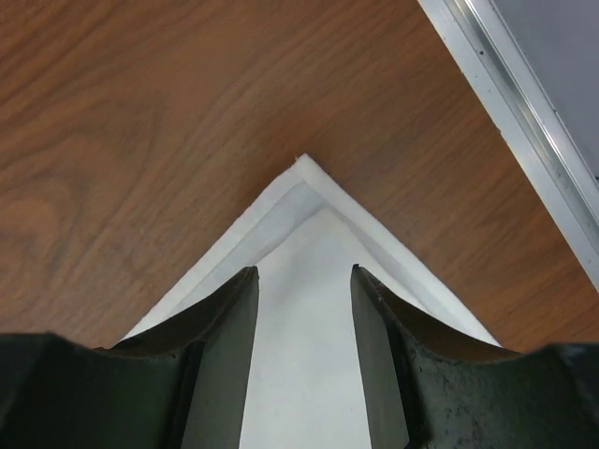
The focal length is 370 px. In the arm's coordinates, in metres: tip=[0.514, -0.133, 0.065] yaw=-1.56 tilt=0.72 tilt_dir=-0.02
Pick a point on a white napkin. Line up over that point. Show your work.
White napkin: at (304, 231)
Going straight down, the gripper lands at: (302, 250)
Error right in the picture: about 0.001 m
Error up in the picture: about 0.010 m
Picture right, in the arm's axes = (cos(yaw), sin(yaw)) = (cos(-1.56), sin(-1.56)) = (0.011, -1.000)
Picture up, in the arm's axes = (-sin(yaw), cos(yaw)) = (1.000, 0.011)
Move = error right * picture right + error up * picture up = 0.001 * (0.011, -1.000) + 0.010 * (1.000, 0.011) = (0.010, -0.001) m
Goal = tip + move = (0.514, -0.133) + (0.010, -0.001) = (0.524, -0.134) m
Length of the move = sqrt(0.010^2 + (-0.001)^2) = 0.010 m
Lined up to begin with (within 0.02 m)? 0.010 < 0.02, so yes
